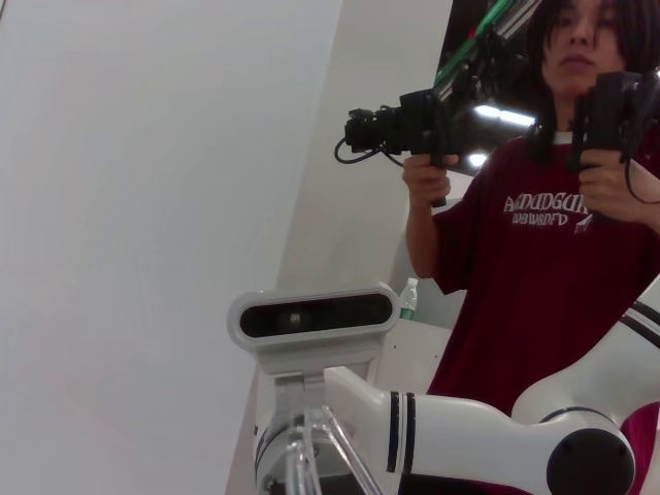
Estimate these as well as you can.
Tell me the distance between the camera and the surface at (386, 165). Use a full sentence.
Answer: The z-distance from the camera to the surface at (386, 165) is 199.6cm.
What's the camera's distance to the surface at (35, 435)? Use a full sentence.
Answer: Looking through the camera, the surface at (35, 435) is about 74.4cm away.
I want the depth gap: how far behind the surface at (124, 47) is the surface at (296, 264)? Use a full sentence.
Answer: From the viewpoint, the surface at (296, 264) is farther than the surface at (124, 47) by approximately 112.3cm.
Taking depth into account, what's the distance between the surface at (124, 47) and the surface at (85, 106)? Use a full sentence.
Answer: The 3D distance between the surface at (124, 47) and the surface at (85, 106) comes to 8.8cm.
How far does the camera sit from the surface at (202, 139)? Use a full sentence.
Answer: The surface at (202, 139) lies at roughly 80.1cm from the camera.
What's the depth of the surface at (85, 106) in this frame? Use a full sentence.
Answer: The depth of the surface at (85, 106) is 76.8cm.
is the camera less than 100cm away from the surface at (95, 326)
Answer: Yep
